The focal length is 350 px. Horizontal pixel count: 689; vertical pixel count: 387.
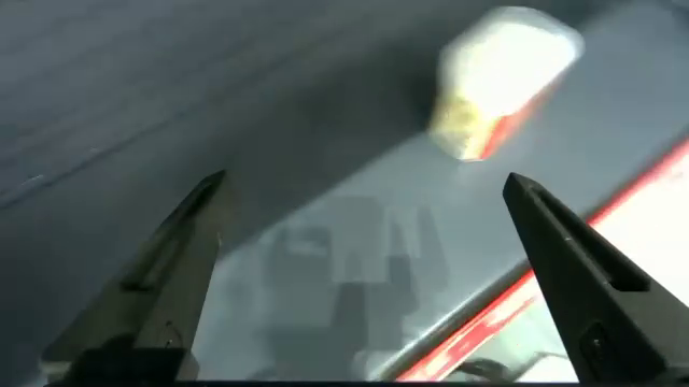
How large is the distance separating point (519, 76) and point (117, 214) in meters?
0.33

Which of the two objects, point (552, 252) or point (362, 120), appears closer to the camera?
point (552, 252)

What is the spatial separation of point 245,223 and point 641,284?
0.833 ft

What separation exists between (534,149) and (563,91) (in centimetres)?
6.7

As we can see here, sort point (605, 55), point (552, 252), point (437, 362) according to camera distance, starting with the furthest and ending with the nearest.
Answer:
point (605, 55), point (437, 362), point (552, 252)

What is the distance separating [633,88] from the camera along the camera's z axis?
0.30 metres

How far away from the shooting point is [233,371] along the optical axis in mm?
240

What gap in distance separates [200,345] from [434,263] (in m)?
0.18

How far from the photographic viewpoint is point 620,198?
278 millimetres

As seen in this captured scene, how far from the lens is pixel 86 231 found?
0.981 ft

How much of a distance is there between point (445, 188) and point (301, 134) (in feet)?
0.44

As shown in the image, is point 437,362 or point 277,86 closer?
point 437,362

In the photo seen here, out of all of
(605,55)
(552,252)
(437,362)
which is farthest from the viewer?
(605,55)

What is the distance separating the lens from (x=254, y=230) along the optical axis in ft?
0.94

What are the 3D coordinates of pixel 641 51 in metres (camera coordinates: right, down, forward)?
(0.271, -0.137, 0.319)

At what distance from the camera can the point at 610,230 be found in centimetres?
27.4

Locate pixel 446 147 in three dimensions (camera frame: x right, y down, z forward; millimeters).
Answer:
(87, -45, 298)

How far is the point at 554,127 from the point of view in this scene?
295 mm

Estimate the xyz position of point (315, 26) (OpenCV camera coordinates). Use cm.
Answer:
(-2.7, -17.8, 36.0)

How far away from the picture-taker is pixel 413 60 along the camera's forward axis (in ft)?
1.14

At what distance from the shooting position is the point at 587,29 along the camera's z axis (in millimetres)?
337

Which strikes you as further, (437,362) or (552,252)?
(437,362)

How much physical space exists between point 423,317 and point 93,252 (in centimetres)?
26.7
